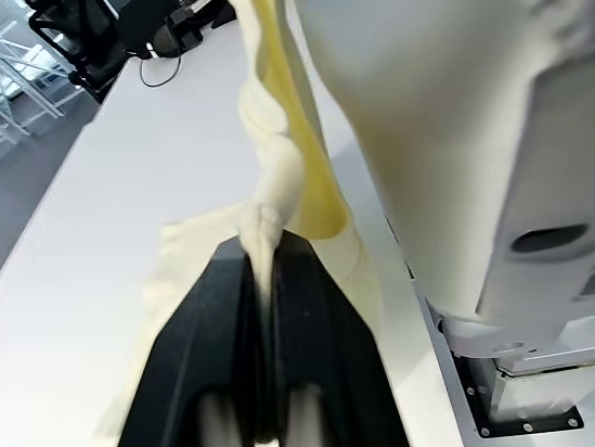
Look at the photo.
Please determine whether the spot at (567,32) is closer to the camera than the spot at (131,418). Return a boolean. Answer: False
Who's farther from the camera here, the spot at (257,226) or the spot at (54,186)? Answer: spot at (54,186)
What's the depth of the spot at (255,437) in this frame? [inches] Answer: 2.5
